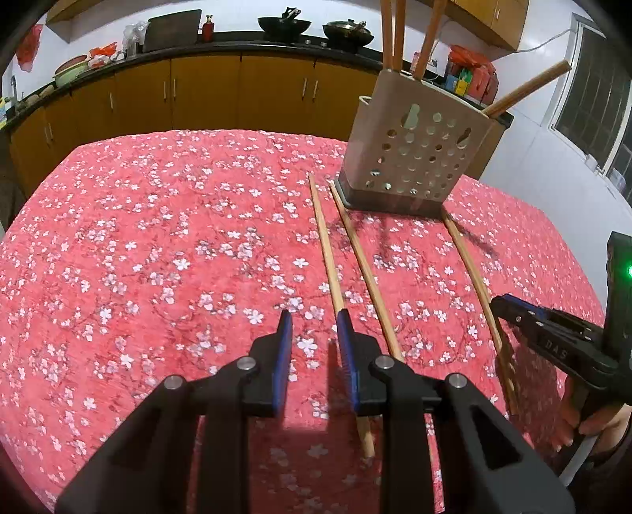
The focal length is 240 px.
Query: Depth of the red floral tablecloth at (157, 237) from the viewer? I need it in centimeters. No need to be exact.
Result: around 17 centimeters
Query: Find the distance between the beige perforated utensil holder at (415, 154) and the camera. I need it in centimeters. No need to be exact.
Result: around 20 centimeters
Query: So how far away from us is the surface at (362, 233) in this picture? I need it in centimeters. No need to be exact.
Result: around 22 centimeters
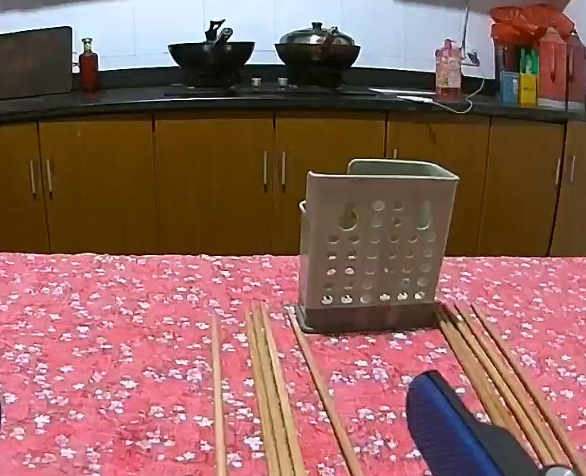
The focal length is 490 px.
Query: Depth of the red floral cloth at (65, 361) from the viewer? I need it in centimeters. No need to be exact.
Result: around 35 centimeters
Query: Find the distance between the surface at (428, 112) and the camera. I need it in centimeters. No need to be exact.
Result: around 157 centimeters
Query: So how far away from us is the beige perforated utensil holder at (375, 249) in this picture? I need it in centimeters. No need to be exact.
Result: around 41 centimeters
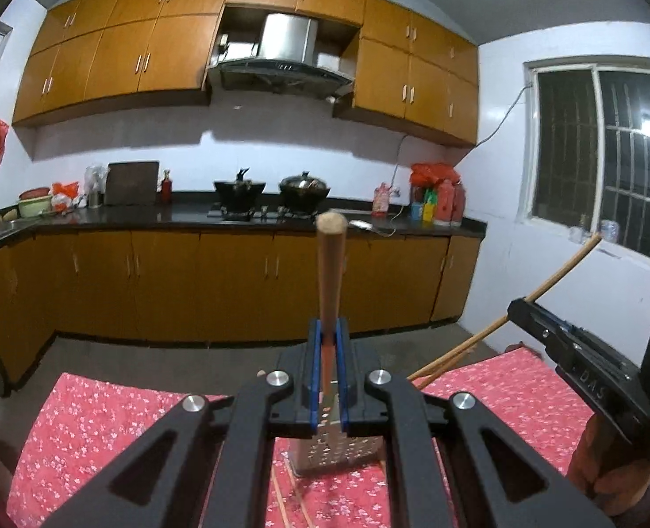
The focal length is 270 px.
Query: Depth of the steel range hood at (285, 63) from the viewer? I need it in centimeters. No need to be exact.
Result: around 115 centimeters
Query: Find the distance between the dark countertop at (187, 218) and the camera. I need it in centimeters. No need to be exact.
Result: around 124 centimeters
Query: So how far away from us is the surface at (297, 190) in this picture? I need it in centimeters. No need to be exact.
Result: around 152 centimeters
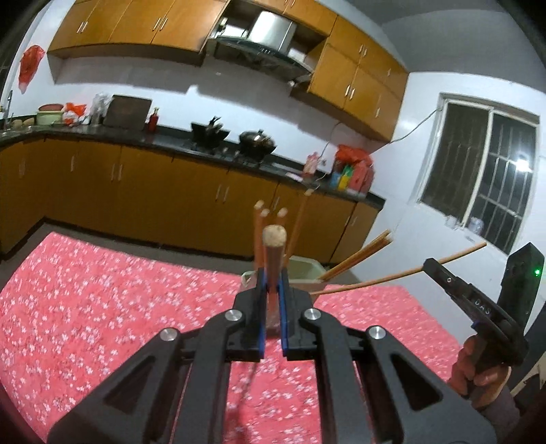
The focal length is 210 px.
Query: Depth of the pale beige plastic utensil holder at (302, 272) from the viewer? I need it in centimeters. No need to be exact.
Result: around 36 centimeters
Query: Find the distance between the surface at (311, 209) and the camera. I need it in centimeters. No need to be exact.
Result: around 166 centimeters
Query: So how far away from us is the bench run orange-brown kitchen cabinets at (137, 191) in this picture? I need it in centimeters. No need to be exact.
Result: around 116 centimeters
